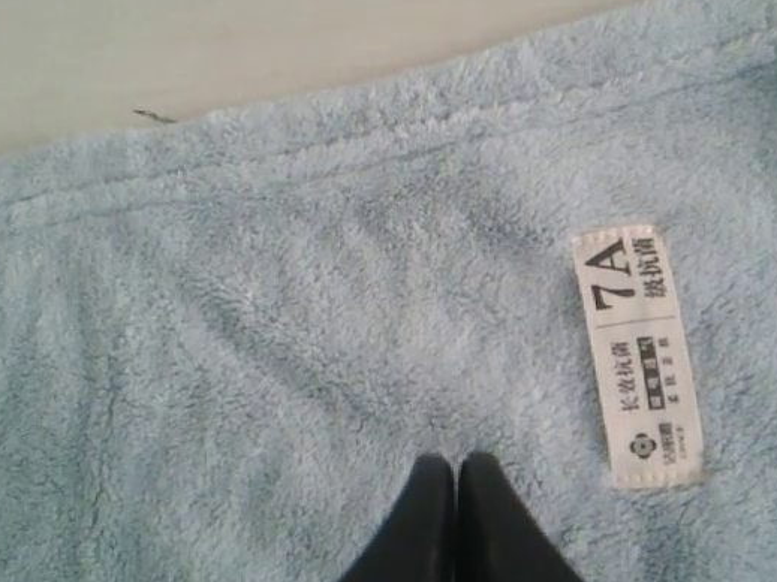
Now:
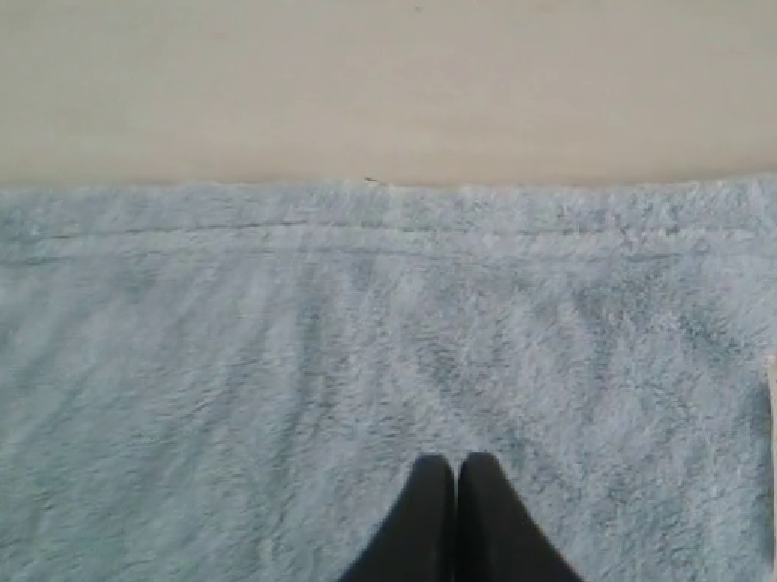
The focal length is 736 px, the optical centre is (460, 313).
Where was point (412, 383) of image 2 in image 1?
[201, 344]
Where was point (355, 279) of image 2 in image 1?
[116, 243]
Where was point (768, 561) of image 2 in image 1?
[605, 460]
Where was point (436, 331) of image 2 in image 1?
[215, 282]
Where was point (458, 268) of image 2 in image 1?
[227, 206]
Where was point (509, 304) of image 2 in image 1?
[288, 235]
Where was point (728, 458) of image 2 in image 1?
[547, 357]
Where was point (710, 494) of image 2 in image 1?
[533, 398]
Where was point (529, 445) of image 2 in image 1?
[335, 387]
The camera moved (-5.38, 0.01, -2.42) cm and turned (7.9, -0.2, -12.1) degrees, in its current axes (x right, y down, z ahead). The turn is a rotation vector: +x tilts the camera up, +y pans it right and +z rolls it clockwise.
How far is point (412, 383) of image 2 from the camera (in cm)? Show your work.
Same point in image 1: (201, 344)
Lens distortion: small
With the camera's turn undone = (201, 344) rotated by (-7.9, 0.2, 12.1) degrees = (190, 390)
Disparity in x = 190 - 412 = -222 px
Pixels from centre = 190 - 460 = -270 px
Depth = (focal length * move right - pixels from centre * move ahead) / disparity = (736 * (-5.38) - (-270) * (-2.42)) / (-222) = (-3959.68 - 653.4) / (-222) = -4613.08 / (-222) = 20.8 cm
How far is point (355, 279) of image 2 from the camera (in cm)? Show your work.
Same point in image 1: (116, 243)
Lens distortion: small
With the camera's turn undone = (116, 243) rotated by (-7.9, 0.2, 12.1) degrees = (134, 275)
Disparity in x = 134 - 355 = -221 px
Pixels from centre = 134 - 460 = -326 px
Depth = (focal length * move right - pixels from centre * move ahead) / disparity = (736 * (-5.38) - (-326) * (-2.42)) / (-221) = (-3959.68 - 788.92) / (-221) = -4748.6 / (-221) = 21.5 cm
